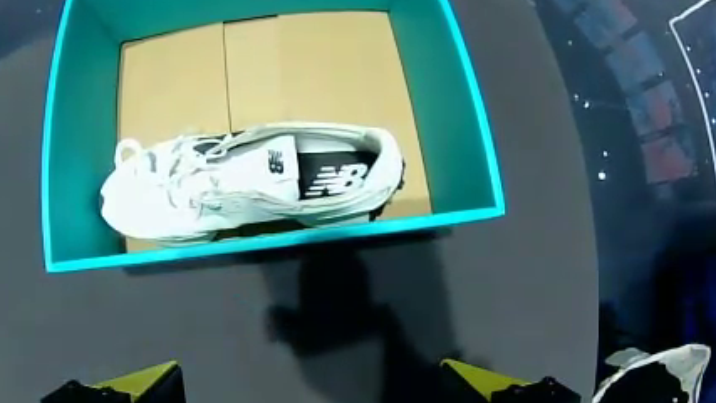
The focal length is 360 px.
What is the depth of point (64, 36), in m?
0.240
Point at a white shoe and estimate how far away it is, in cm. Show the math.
Position in the image: (243, 182)
Opposite edges: (246, 130), (256, 223)
Span in pixels = √((256 - 246)² + (223 - 130)²) = 94 px
Physical span ≈ 7.7 cm
Distance from the camera = focal length × physical span / span in pixels = 360 × 7.7 / 94 = 29.5 cm
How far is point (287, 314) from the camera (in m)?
0.377
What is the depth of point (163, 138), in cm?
37.2
